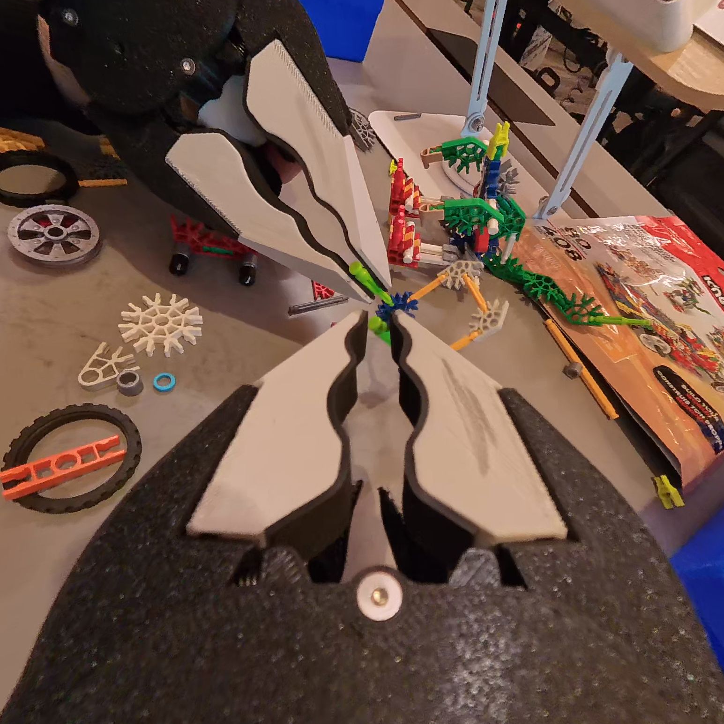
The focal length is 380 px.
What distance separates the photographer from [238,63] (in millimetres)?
146

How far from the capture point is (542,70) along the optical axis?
7.085ft

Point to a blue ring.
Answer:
(164, 382)

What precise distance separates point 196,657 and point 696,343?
1.396ft

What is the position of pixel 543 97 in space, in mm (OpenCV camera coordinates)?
(292, -423, 578)

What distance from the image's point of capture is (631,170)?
1681 millimetres

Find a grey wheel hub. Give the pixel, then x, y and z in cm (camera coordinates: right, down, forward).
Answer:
(54, 234), at (-16.7, -7.0, 21.5)

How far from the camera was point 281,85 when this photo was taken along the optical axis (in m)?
0.144

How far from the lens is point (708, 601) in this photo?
16.7 cm

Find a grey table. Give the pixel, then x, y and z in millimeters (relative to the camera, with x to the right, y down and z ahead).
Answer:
(224, 343), at (-74, -10, 212)

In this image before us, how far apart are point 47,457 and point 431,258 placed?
228 millimetres

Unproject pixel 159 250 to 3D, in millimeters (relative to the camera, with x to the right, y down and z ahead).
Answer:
(-120, -67, 233)

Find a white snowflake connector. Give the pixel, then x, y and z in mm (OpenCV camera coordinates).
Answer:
(160,324), at (-106, -20, 207)

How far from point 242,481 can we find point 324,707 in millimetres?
39

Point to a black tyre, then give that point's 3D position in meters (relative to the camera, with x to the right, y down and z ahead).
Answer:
(130,449), at (-0.098, 0.037, 0.168)

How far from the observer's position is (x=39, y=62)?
21.7 cm

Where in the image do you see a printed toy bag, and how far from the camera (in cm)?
(662, 319), 32.9 cm

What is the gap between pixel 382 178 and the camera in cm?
33.9

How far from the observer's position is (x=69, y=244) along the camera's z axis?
8.52 inches

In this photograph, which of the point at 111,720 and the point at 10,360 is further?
the point at 10,360

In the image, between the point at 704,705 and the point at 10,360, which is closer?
the point at 704,705

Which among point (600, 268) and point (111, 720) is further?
point (600, 268)

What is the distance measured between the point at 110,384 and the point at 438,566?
6.97 inches
